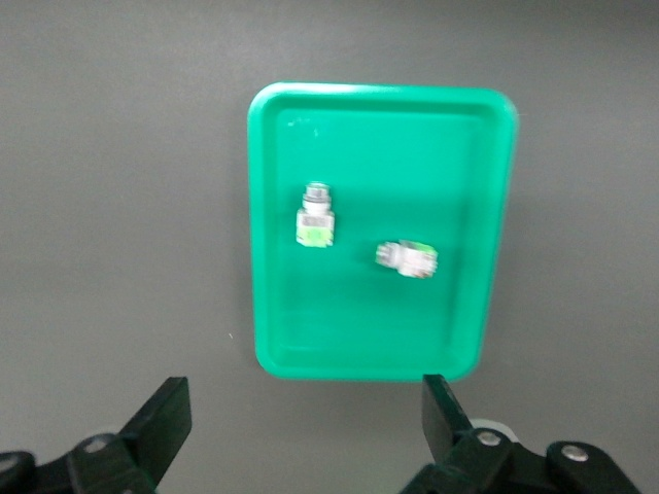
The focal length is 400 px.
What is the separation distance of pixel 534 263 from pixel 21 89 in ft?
1.928

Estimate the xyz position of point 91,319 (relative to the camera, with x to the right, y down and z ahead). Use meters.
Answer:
(-0.298, 0.084, 0.488)

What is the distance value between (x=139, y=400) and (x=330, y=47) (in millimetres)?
493

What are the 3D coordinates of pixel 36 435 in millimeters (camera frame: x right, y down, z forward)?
(-407, 254, 545)

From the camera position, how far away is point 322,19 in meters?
0.385

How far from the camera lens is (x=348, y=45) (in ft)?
1.290

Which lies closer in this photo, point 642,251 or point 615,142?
point 615,142

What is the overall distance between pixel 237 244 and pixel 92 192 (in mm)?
168

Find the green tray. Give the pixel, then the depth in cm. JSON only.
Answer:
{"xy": [273, 205], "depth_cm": 43.4}

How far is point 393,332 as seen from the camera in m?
0.494

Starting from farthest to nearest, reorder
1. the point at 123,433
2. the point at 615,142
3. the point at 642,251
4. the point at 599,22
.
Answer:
1. the point at 642,251
2. the point at 615,142
3. the point at 599,22
4. the point at 123,433

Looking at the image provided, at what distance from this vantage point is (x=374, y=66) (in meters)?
0.399

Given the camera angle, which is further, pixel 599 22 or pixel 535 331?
pixel 535 331

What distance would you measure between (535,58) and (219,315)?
17.56 inches

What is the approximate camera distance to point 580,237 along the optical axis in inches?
17.95

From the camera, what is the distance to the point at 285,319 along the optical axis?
48.7 cm

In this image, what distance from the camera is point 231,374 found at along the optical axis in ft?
1.685

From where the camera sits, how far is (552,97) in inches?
16.07
